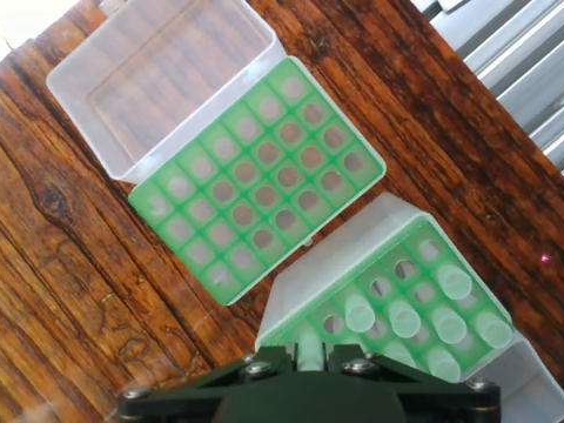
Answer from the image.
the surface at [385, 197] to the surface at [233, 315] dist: 0.161 meters
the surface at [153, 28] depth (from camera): 0.361 meters
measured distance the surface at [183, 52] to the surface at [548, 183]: 0.304 meters
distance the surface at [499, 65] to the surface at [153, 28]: 0.262 meters
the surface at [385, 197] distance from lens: 0.403 meters
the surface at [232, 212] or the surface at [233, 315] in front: The surface at [232, 212]
